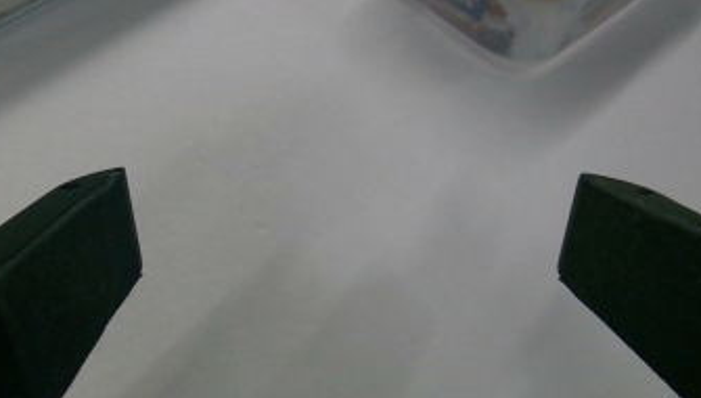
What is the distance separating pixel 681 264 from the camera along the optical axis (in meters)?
0.07

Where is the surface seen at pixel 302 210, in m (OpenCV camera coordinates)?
(-0.015, 0.004, 0.143)

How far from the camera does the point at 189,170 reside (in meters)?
0.15

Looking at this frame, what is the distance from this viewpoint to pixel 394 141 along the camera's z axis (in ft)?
0.52

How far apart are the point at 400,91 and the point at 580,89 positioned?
66 mm

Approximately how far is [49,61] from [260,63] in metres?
0.08

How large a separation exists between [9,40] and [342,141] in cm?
14.3

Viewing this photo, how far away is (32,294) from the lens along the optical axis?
0.06 m

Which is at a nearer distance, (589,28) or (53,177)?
(53,177)

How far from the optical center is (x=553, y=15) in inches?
5.78

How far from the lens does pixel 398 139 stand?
0.16 metres

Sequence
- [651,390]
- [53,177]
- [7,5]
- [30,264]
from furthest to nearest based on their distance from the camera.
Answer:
[7,5] > [53,177] > [651,390] > [30,264]

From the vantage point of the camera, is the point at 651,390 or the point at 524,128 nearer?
the point at 651,390

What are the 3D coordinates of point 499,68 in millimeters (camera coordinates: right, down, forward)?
(56, -50, 176)

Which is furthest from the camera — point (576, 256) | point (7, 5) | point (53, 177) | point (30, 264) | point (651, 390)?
point (7, 5)

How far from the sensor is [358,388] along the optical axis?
0.12 m

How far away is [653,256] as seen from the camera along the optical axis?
0.249 feet

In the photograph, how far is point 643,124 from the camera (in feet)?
0.54

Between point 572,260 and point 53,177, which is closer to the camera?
point 572,260

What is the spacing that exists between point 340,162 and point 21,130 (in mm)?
114

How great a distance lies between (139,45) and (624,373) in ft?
0.64

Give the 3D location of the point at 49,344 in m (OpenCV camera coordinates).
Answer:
(-0.044, 0.021, 0.063)

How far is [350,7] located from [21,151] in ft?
0.45
